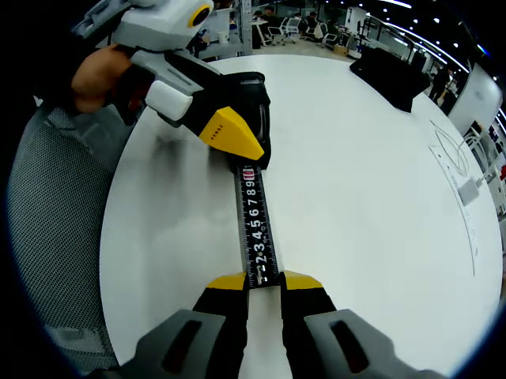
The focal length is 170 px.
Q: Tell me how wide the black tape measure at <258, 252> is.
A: Approximately 2.2 cm.
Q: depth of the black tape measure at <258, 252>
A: Approximately 11.6 cm.
